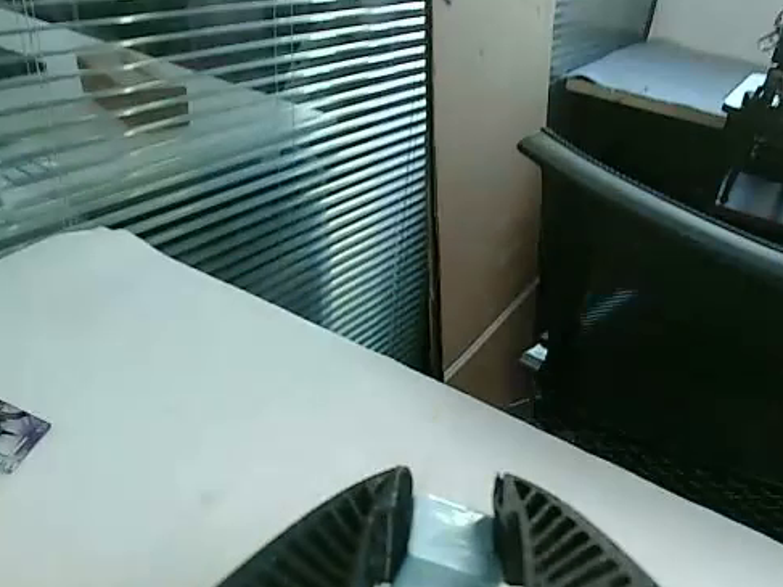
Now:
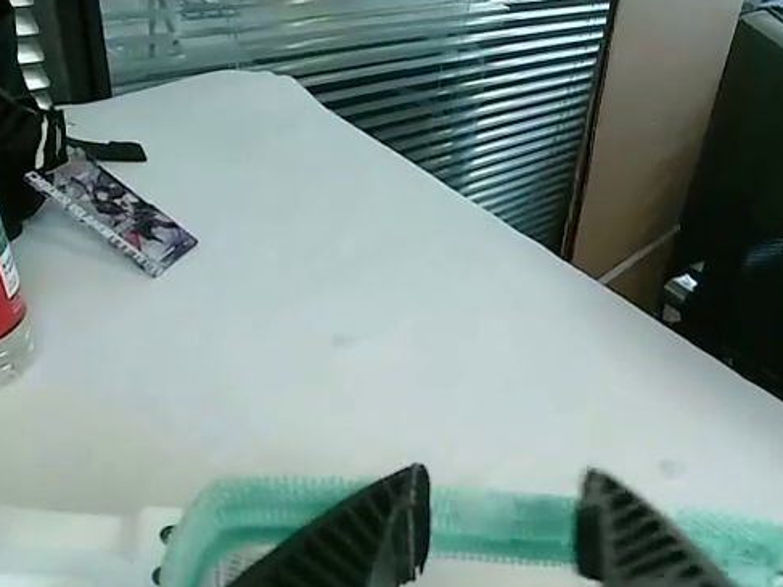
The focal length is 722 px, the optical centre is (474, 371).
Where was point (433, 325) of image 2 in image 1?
[295, 462]
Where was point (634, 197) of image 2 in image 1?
[488, 265]
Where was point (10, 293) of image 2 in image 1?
out of view
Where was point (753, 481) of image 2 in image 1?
hidden
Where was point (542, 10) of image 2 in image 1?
[367, 115]
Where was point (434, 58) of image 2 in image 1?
[272, 177]
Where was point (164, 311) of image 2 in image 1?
[23, 506]
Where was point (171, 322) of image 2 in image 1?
[31, 517]
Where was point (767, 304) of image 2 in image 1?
[604, 369]
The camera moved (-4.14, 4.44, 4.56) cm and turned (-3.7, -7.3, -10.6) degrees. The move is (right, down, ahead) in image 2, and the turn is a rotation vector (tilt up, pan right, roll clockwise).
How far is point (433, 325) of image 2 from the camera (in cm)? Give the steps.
In image 1: (295, 462)
Lens distortion: small
With the camera's turn undone = (295, 462) rotated by (3.7, 7.3, 10.6) degrees = (381, 388)
Parallax in y = 388 - 325 = 63 px
Pixels from centre = 388 - 371 = 17 px
Depth = (focal length * move down - pixels from centre * move ahead) / parallax = (722 * 4.44 - 17 * 4.56) / 63 = (3205.68 - 77.52) / 63 = 3128.16 / 63 = 49.7 cm
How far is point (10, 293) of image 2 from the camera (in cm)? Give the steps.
In image 1: out of view, so can't triangulate
Estimated depth ≈ 36.9 cm
